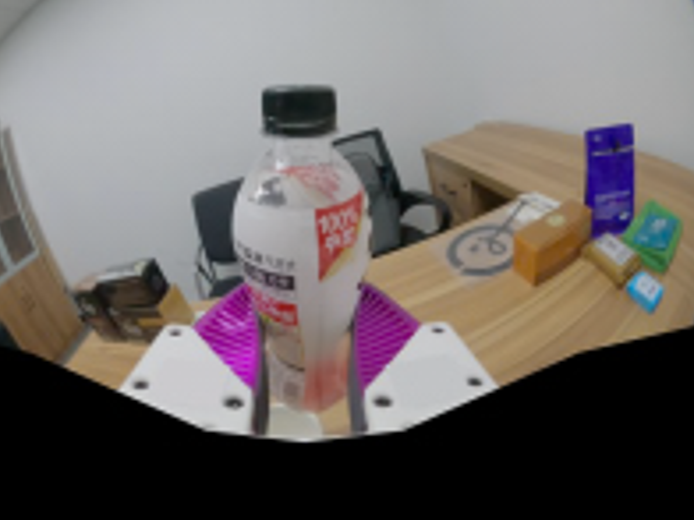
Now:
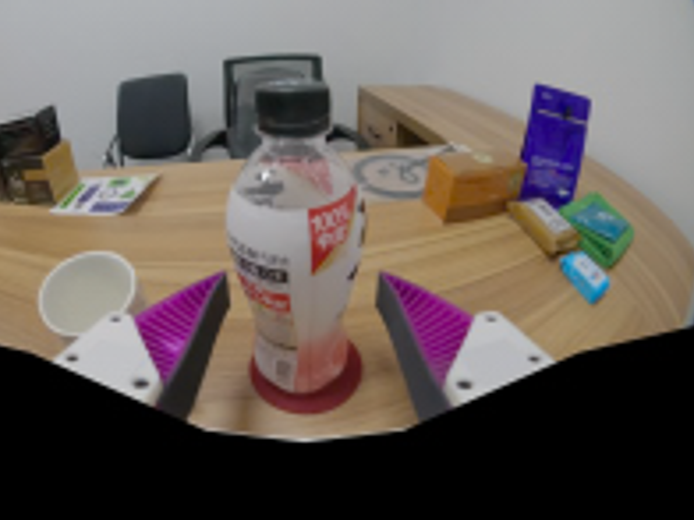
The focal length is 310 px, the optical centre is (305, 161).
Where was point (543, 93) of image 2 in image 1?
[594, 137]
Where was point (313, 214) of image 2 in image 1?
moved
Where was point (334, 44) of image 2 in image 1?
[387, 110]
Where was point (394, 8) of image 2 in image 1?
[431, 57]
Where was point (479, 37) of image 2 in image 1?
[517, 64]
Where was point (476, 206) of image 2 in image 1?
[557, 263]
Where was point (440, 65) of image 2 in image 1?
[489, 101]
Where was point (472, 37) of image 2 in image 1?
[511, 66]
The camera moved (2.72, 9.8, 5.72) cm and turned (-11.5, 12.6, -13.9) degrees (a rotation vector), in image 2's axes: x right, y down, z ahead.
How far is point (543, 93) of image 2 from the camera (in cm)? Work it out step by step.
Match in image 1: (594, 137)
Lens distortion: too large to triangulate
Estimated depth ≈ 37.1 cm
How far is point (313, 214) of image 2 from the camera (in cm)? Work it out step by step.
Match in image 1: it moved, so can't triangulate
Estimated depth ≈ 11.9 cm
